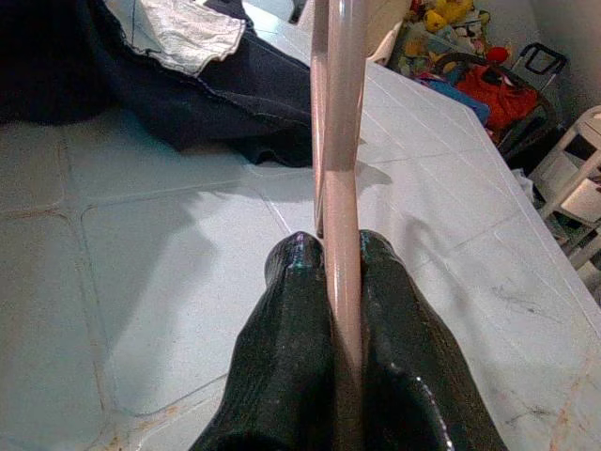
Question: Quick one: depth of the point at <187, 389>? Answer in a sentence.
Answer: The depth is 12.9 cm.

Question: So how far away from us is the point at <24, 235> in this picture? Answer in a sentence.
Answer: It's about 14.8 cm away.

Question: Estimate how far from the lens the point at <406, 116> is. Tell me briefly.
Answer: About 49.8 cm from the camera.

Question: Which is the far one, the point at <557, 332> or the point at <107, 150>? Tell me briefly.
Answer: The point at <557, 332>, by depth.

